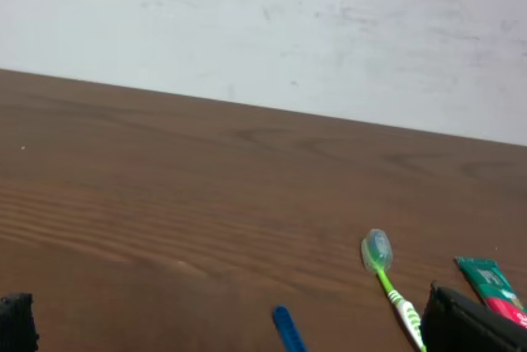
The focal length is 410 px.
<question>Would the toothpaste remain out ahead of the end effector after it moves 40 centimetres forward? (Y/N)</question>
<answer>N</answer>
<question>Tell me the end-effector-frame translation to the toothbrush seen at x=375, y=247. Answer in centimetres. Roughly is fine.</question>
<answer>Right: 13 centimetres, down: 14 centimetres, forward: 21 centimetres</answer>
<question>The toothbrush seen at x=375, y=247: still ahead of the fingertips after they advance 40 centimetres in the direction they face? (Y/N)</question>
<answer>N</answer>
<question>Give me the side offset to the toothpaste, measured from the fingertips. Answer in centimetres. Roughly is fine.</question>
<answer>Right: 22 centimetres</answer>
